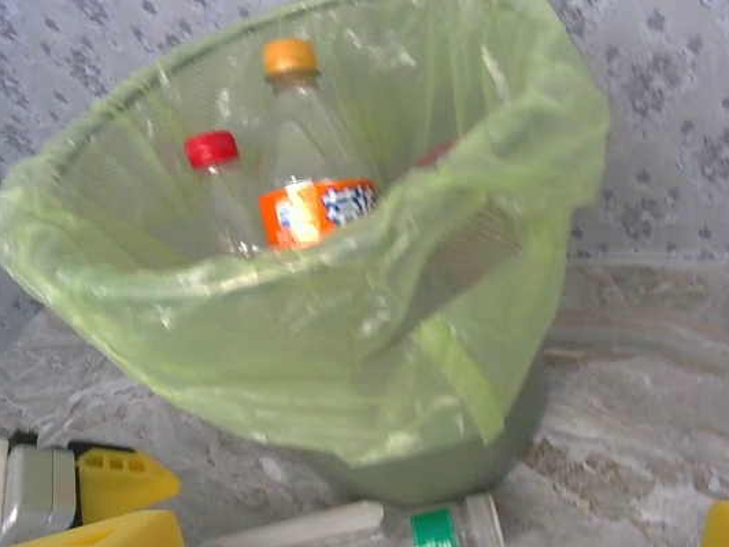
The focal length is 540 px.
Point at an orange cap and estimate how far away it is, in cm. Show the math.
Position in the image: (287, 55)
Edge pixels: (263, 57), (315, 54)
Span in pixels = sqrt((315 - 263)^2 + (57 - 54)^2) = 52 px
Real span: about 2.9 cm
Distance from the camera = focal length * real span / span in pixels = 540 * 2.9 / 52 = 30.1 cm
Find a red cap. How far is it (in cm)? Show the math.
Position in the image: (207, 150)
Edge pixels: (187, 154), (236, 142)
Span in pixels = sqrt((236 - 187)^2 + (154 - 142)^2) = 50 px
Real span: about 3.1 cm
Distance from the camera = focal length * real span / span in pixels = 540 * 3.1 / 50 = 33.5 cm
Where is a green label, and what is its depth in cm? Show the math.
Position in the image: (436, 542)
Edge pixels: (414, 546), (455, 535)
Span in pixels = sqrt((455 - 414)^2 + (546 - 535)^2) = 42 px
Real span: about 2.7 cm
Distance from the camera = focal length * real span / span in pixels = 540 * 2.7 / 42 = 34.7 cm
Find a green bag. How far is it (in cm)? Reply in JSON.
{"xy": [374, 346], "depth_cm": 20.0}
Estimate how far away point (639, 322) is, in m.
0.468
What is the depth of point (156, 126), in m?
0.326
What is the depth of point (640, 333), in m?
0.460
